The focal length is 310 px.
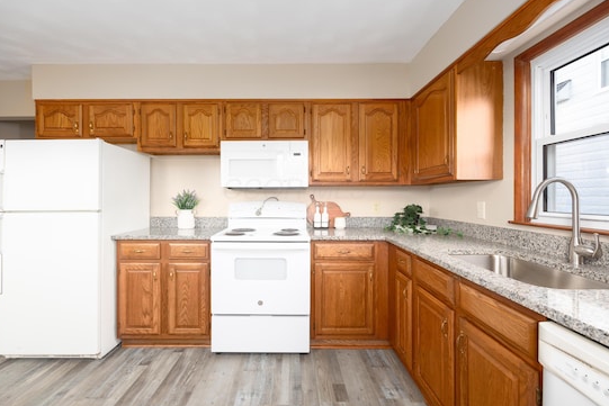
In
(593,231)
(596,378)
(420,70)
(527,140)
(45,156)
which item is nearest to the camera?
(596,378)

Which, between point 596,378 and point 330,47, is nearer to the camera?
point 596,378

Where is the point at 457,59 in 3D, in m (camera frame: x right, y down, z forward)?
(1.00, -0.95, 2.04)

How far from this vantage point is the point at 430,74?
2469 mm

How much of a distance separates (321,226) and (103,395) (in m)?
2.01

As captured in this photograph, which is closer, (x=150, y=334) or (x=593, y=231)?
(x=593, y=231)

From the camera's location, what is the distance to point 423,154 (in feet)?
8.43

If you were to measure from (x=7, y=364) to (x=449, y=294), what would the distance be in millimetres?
3100

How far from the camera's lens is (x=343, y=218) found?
3.02 meters

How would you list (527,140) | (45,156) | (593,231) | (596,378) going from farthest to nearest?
(45,156) > (527,140) > (593,231) > (596,378)

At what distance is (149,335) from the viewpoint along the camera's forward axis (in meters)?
2.56

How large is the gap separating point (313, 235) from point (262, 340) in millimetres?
895

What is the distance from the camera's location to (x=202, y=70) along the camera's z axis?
284 centimetres

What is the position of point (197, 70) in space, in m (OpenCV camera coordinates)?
(-1.01, -1.25, 2.84)

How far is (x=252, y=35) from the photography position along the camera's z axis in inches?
93.1

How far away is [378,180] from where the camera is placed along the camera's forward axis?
9.55 ft

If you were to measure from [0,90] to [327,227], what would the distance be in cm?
377

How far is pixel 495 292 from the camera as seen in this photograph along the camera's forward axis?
1.19 metres

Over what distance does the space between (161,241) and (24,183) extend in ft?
3.47

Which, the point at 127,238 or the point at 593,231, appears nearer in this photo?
the point at 593,231

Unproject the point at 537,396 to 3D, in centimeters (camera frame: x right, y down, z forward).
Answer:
(71, 59, 101)

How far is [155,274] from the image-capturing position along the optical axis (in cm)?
254

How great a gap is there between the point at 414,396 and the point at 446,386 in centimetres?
48
